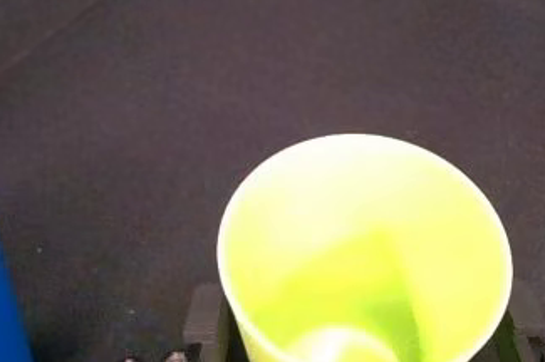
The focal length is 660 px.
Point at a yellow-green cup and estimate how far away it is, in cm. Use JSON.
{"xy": [366, 265], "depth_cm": 18.6}
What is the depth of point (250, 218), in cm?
16.3
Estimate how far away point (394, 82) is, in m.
0.30
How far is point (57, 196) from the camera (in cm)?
25.2
